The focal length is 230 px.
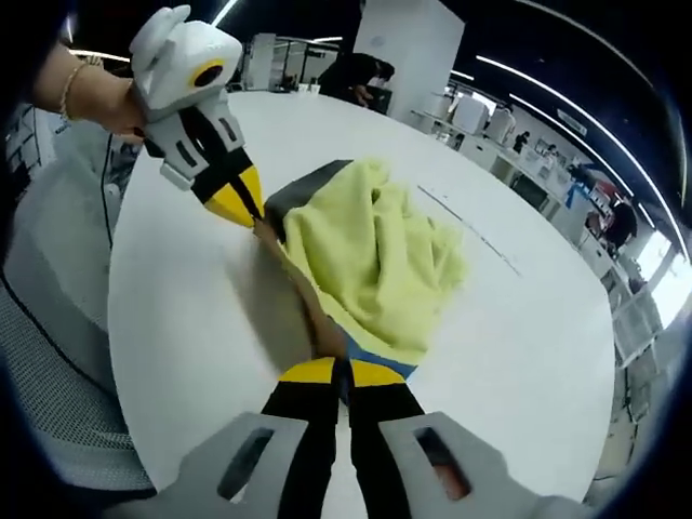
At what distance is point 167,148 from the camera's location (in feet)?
0.393

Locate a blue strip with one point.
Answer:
(378, 360)

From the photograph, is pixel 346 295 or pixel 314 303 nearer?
pixel 314 303

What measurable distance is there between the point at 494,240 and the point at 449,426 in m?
0.444

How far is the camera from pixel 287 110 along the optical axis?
810 mm

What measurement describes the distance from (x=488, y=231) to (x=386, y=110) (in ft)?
8.767

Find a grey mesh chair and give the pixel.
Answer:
(54,357)

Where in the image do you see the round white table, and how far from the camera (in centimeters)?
(519, 357), 21.0 centimeters

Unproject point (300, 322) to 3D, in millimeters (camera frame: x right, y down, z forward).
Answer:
(-39, 58, 204)

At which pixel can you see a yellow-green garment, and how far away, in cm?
(373, 260), 21.1 cm

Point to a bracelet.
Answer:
[65,95]

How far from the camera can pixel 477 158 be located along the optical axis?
180.5cm

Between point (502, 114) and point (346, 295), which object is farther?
point (502, 114)

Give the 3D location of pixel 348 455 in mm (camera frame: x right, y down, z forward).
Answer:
(5, 150, 128)

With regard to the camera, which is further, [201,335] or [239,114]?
[239,114]

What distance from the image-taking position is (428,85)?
227.3 centimetres

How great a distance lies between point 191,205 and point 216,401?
27.7 centimetres

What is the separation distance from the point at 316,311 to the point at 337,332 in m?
0.022

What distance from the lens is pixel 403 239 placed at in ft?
0.727

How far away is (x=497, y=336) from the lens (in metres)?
0.229

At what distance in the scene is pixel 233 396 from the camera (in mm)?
144

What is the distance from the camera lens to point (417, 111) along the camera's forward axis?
2176mm
